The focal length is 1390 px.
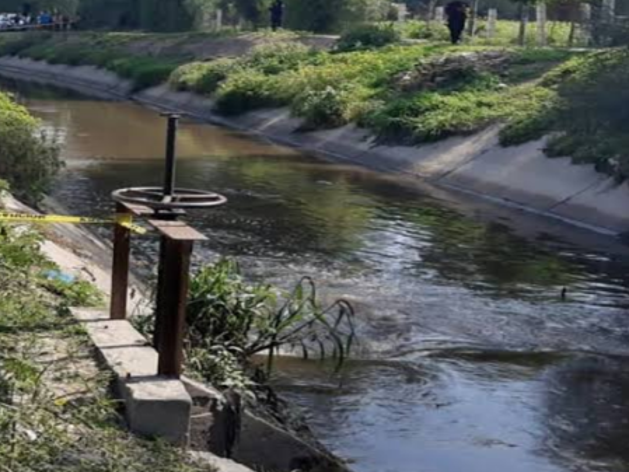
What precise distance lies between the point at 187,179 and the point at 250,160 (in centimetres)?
441

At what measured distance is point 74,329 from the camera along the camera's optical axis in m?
8.69

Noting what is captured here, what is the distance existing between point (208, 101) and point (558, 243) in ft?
80.5

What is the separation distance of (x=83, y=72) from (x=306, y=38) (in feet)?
45.4

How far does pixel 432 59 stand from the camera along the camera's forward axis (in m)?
37.4

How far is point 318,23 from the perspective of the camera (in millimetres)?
56238

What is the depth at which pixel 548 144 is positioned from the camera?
25836 mm

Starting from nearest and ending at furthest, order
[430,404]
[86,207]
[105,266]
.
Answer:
[430,404]
[105,266]
[86,207]

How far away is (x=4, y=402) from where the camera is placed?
696 centimetres

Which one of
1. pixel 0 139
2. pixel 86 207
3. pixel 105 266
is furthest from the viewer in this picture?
pixel 86 207

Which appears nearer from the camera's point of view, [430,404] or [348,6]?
[430,404]

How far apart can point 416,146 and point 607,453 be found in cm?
1995

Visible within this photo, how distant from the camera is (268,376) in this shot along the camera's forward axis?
11.2 m

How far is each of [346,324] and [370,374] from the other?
5.70ft

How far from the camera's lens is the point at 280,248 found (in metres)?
18.9

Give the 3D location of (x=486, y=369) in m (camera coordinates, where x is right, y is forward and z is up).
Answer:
(1.60, 12.92, -1.23)

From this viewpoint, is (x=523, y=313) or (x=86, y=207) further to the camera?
(x=86, y=207)

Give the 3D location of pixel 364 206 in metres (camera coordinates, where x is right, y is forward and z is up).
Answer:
(0.87, 23.90, 0.51)

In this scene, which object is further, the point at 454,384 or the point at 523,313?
the point at 523,313

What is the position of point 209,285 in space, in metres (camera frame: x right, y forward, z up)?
(-0.79, 10.51, -0.37)

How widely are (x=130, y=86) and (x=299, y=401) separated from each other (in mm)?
41735

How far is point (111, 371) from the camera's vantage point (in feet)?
25.7

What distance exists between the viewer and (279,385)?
11644 millimetres
